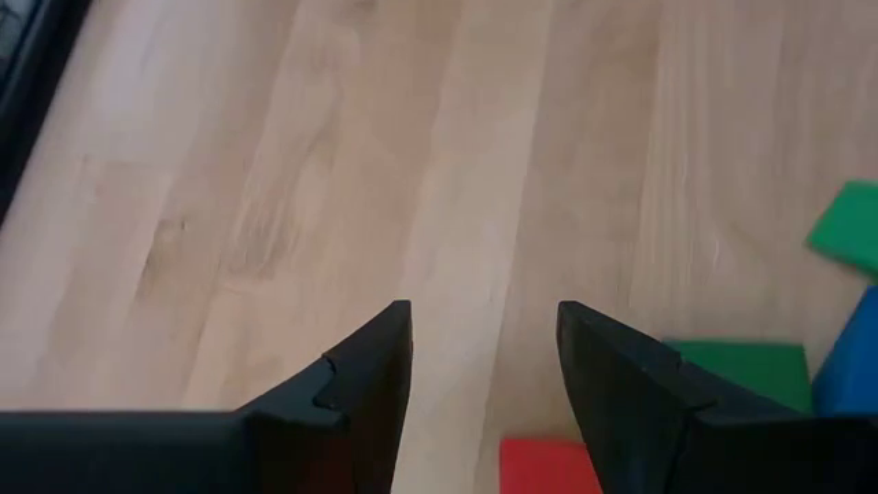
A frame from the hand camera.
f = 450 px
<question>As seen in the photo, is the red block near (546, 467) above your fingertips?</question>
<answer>no</answer>
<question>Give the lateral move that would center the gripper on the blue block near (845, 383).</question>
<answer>right 11.5 cm</answer>
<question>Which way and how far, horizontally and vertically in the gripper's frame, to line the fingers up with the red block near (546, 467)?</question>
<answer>right 2.8 cm and down 7.3 cm</answer>
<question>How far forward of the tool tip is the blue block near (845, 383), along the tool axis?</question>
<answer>1.8 cm</answer>
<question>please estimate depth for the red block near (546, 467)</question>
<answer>16.1 cm</answer>
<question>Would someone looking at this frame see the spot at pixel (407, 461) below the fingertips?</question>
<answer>yes</answer>
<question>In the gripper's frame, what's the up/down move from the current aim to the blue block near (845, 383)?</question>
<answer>down 2.9 cm</answer>
